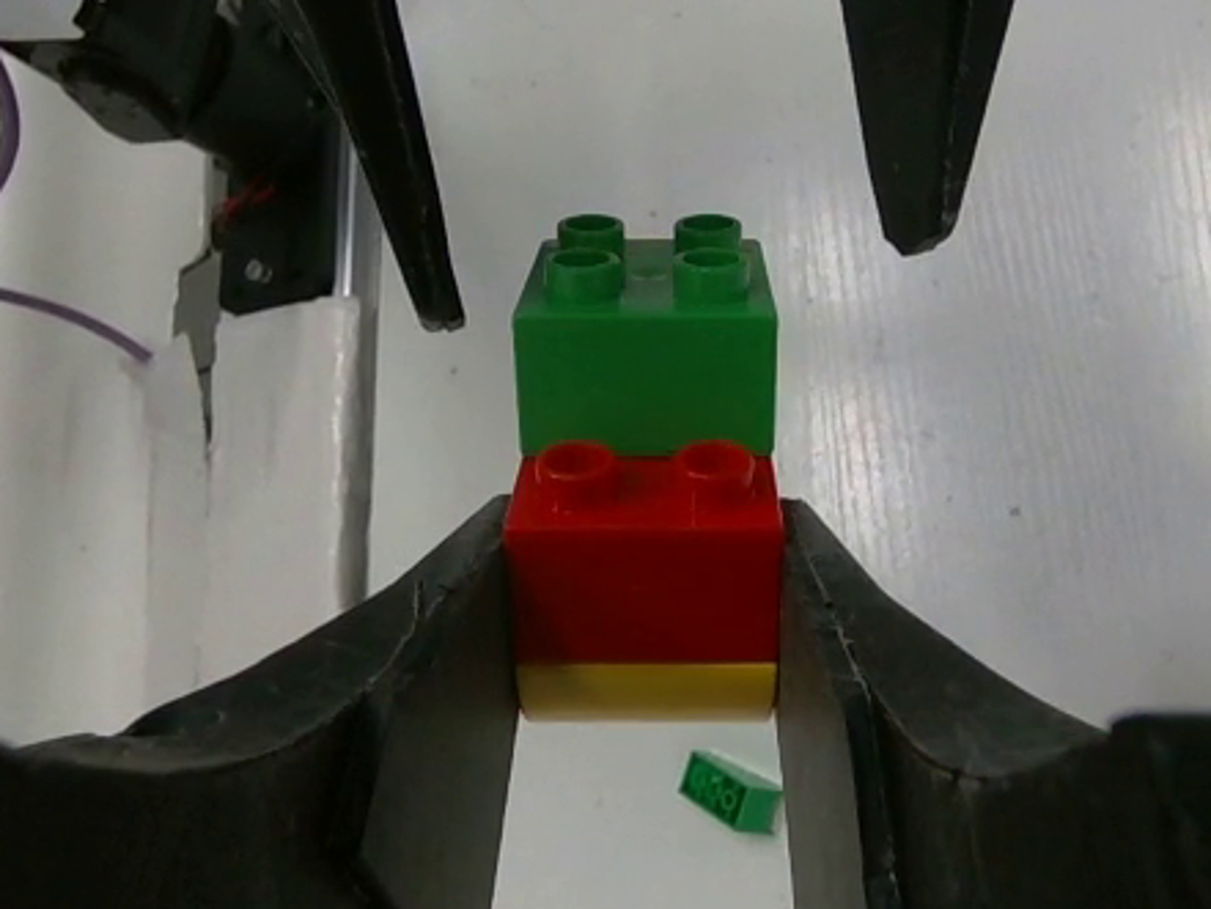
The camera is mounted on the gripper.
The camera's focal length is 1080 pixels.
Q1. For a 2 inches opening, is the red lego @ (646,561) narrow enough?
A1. yes

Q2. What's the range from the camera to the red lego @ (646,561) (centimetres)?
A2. 12.1

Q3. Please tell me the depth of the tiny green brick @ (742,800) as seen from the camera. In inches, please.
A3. 14.3

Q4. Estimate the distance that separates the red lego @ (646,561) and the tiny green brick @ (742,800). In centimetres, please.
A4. 27.1

